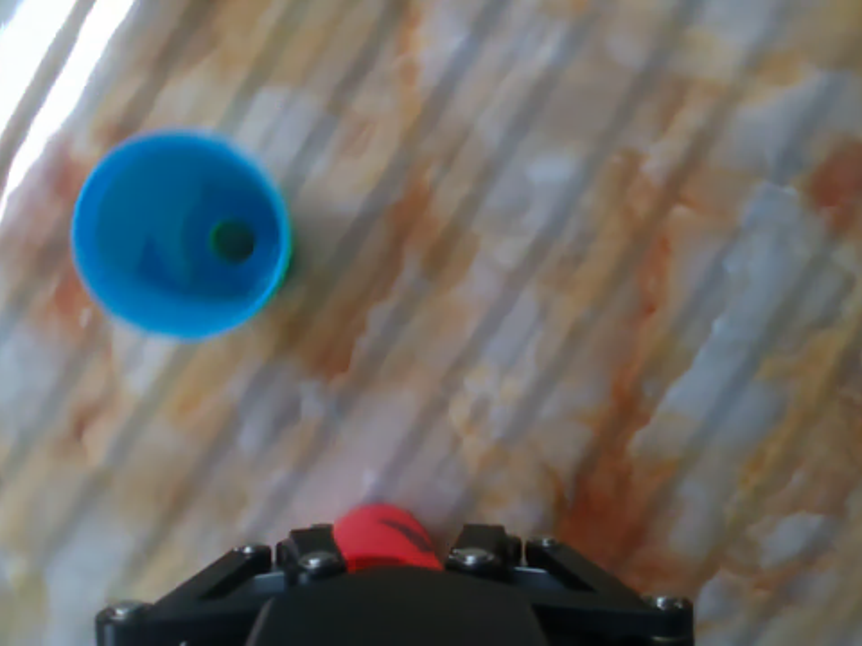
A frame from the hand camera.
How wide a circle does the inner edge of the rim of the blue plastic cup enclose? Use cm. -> 6.7 cm
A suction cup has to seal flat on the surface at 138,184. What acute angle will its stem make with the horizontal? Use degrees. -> 9 degrees
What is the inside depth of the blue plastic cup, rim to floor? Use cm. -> 9.2 cm
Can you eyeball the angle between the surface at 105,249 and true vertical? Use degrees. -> 7 degrees
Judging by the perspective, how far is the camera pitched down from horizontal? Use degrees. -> 85 degrees
